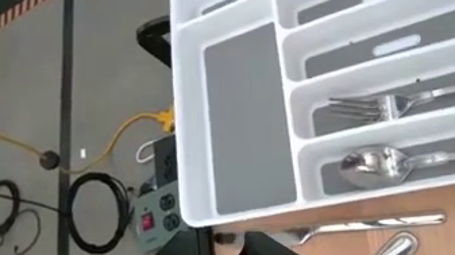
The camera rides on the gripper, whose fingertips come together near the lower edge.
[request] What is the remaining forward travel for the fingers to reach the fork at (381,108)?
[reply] About 30.4 cm
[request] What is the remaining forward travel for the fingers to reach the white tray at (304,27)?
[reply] About 35.7 cm
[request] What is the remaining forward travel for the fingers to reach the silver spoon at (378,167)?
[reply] About 26.5 cm
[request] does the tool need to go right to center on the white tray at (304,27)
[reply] Yes
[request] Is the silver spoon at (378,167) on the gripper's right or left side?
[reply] Right
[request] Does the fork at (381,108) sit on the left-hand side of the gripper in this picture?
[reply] No
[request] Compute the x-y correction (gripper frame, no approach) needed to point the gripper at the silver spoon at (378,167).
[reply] 15.7 cm to the right / 6.9 cm down
